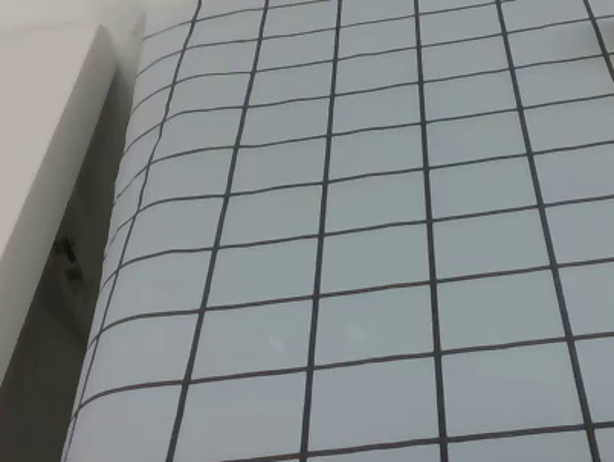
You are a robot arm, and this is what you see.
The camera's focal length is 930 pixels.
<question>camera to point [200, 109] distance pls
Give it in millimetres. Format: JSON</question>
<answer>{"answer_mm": 509}</answer>
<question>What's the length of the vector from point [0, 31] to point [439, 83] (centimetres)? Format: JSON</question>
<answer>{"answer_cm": 31.2}</answer>
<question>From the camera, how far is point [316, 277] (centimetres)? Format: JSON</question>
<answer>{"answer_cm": 38.3}</answer>
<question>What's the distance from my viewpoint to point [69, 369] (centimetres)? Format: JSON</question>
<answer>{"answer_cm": 58.8}</answer>
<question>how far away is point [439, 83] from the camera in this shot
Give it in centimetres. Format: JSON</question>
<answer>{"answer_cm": 48.1}</answer>
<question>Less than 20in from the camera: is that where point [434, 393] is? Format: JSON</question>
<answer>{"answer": true}</answer>
